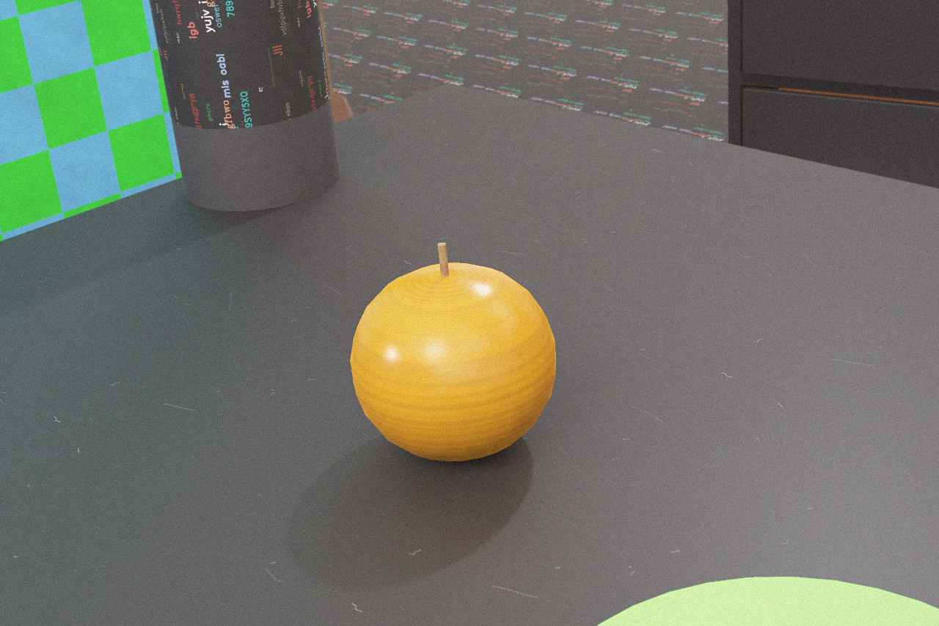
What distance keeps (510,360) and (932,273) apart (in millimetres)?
204

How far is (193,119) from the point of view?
25.05 inches

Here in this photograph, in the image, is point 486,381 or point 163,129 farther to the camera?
point 163,129

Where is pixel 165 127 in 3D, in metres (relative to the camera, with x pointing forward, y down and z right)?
(1.037, -0.138, -0.226)

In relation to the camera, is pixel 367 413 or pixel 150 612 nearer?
pixel 150 612

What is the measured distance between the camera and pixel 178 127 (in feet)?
2.125

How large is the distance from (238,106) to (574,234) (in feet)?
0.537

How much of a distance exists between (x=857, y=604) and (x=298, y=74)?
0.398 meters

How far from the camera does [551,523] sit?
1.307 feet

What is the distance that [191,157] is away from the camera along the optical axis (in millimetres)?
648

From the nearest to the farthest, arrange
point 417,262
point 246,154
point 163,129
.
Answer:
1. point 417,262
2. point 246,154
3. point 163,129

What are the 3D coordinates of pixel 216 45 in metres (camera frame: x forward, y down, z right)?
(0.615, -0.118, -0.111)

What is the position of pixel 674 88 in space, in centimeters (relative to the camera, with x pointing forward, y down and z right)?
(338.6, -54.6, 49.8)

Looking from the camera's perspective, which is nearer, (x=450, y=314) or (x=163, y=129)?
(x=450, y=314)

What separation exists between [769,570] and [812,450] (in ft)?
0.206

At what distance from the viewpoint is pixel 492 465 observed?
430 millimetres

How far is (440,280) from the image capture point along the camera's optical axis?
1.362ft

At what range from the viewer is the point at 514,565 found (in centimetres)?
38.2

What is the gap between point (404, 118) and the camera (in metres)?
0.756

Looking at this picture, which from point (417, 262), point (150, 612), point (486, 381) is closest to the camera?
point (150, 612)

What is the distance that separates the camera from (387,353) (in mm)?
406

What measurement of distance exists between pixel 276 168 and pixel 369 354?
251 millimetres

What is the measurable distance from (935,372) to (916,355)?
13 mm
